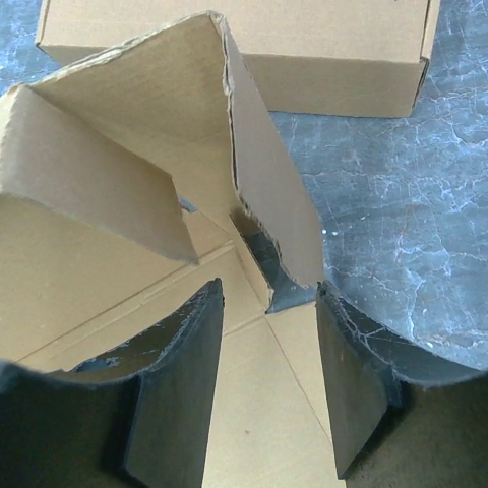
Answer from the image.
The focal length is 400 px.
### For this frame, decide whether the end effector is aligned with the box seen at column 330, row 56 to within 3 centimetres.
no

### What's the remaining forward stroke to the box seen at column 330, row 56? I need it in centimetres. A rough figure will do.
15 centimetres

